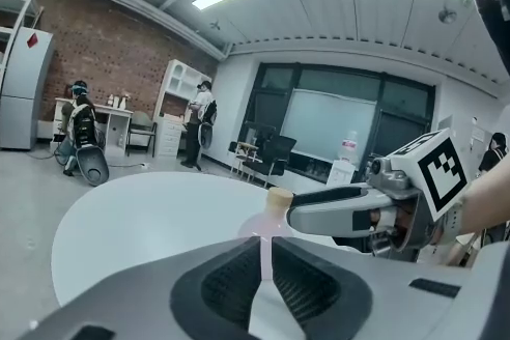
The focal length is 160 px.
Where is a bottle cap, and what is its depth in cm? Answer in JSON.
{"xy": [280, 198], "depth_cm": 15.6}
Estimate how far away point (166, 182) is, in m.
0.357
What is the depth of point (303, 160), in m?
2.833
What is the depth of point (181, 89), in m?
2.791
